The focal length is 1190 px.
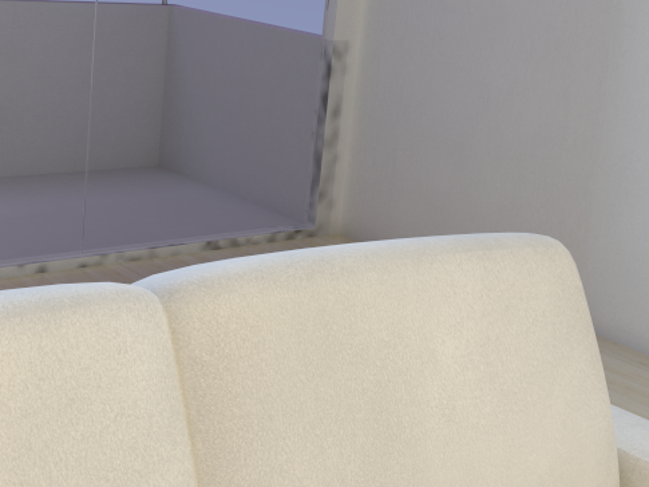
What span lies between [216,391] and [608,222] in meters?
2.76

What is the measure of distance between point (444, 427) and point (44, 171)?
8.96ft

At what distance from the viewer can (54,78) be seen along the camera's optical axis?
148 inches

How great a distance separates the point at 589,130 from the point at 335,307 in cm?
266

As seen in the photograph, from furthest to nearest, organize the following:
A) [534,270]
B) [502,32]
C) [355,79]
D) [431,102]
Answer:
[355,79] → [431,102] → [502,32] → [534,270]

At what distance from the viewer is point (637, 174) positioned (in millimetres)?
3664

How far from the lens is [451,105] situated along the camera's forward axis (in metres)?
4.22

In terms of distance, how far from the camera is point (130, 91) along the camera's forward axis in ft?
13.0

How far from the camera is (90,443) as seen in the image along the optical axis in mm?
1085

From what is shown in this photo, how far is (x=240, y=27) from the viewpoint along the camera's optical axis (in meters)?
4.20

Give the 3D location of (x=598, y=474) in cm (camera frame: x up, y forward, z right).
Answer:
(-29, 154, 35)

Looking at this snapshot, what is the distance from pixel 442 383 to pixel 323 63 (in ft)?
10.7

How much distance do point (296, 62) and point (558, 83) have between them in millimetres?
1045

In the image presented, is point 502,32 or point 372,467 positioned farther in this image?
point 502,32

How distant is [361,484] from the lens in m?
1.28

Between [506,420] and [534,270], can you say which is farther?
[534,270]

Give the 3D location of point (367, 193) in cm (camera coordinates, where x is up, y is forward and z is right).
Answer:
(20, 460, 17)

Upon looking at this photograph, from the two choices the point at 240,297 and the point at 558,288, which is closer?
the point at 240,297

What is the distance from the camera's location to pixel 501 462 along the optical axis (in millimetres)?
1415

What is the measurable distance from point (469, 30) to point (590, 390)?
8.97 feet

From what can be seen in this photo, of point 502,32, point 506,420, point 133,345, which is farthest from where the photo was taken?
point 502,32

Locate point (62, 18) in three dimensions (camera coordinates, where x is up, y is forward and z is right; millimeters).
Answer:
(718, 3732, -837)

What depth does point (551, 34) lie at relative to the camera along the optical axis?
3846mm
